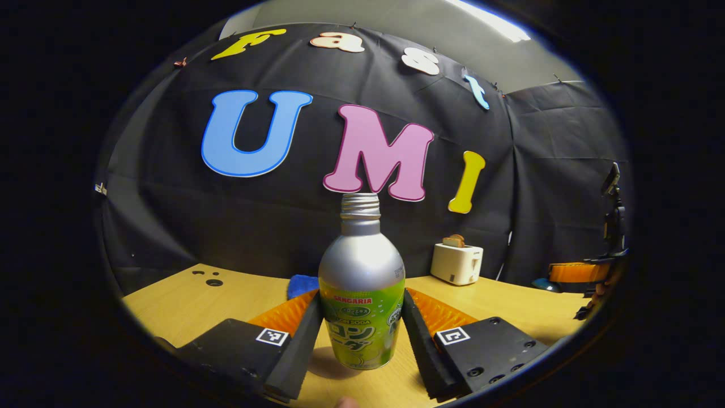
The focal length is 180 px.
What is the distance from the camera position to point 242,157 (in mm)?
394

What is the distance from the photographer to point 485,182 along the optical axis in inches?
31.44

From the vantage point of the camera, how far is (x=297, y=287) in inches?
16.02

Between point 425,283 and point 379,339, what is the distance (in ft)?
2.15

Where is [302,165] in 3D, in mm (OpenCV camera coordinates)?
(-176, -130, 474)

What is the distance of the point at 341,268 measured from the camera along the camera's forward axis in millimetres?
96

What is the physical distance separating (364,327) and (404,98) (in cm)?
74.2

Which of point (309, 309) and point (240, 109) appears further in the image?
point (240, 109)

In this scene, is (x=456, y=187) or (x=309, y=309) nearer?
(x=309, y=309)

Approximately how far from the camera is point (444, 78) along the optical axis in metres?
0.63

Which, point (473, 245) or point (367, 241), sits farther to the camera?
point (473, 245)

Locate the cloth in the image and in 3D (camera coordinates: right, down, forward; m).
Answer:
[302,285], at (-0.170, 0.233, 0.424)

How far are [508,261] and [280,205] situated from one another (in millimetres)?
1262

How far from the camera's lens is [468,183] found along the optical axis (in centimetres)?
74.4

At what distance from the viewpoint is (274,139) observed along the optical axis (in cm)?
42.4

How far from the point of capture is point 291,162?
1.507 ft

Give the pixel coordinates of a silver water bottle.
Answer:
(361, 317)

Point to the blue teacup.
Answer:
[545,285]

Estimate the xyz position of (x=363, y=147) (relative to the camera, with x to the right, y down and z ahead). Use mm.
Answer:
(-10, -207, 534)

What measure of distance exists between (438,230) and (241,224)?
71.0cm
